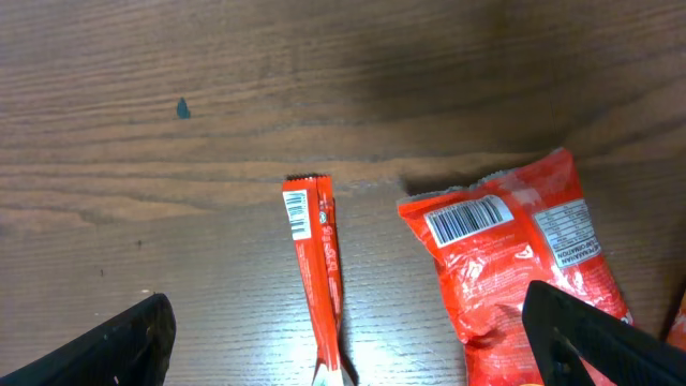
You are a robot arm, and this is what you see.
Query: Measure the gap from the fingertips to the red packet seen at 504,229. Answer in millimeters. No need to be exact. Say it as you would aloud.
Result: One hundred thirty-one millimetres.
